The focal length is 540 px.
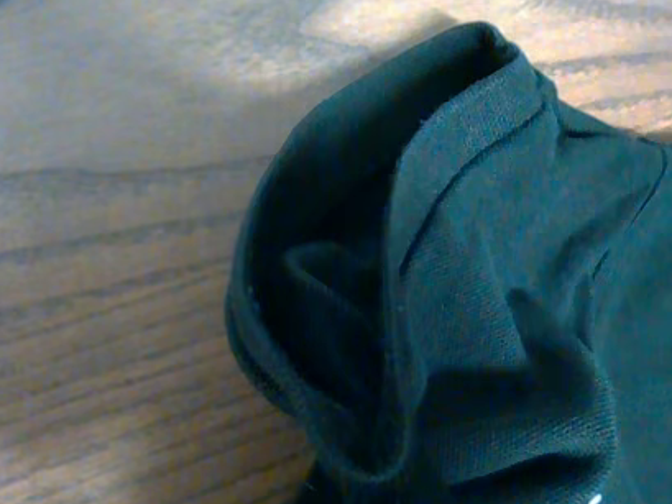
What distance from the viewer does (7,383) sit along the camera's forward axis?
131 mm

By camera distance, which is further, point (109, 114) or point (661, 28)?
point (661, 28)

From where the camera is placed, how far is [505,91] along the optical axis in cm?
14.5

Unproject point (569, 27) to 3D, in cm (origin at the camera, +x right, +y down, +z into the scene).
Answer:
(7.8, -7.5, 17.4)

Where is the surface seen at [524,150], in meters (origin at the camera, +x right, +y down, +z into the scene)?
(0.053, -0.029, 0.148)

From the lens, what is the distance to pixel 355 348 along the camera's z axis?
12.7 centimetres

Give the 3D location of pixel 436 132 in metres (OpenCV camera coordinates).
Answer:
(0.026, -0.031, 0.138)

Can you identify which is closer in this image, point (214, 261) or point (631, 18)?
point (214, 261)

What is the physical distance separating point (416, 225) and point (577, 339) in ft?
0.184

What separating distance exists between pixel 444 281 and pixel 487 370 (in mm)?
25

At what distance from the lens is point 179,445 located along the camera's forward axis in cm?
13.4

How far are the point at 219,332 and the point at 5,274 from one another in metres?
0.054

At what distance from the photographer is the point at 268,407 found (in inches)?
5.50

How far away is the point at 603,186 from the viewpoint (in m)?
0.157

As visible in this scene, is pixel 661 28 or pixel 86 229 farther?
pixel 661 28

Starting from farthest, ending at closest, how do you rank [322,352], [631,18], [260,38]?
1. [631,18]
2. [260,38]
3. [322,352]

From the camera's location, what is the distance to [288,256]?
0.447 feet

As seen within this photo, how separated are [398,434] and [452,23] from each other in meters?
0.133

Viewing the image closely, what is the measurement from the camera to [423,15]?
0.547 feet

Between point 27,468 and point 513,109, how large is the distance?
0.154 m

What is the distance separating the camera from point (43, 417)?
131 millimetres

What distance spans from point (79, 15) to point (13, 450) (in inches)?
4.52

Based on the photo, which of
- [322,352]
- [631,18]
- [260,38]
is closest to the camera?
[322,352]
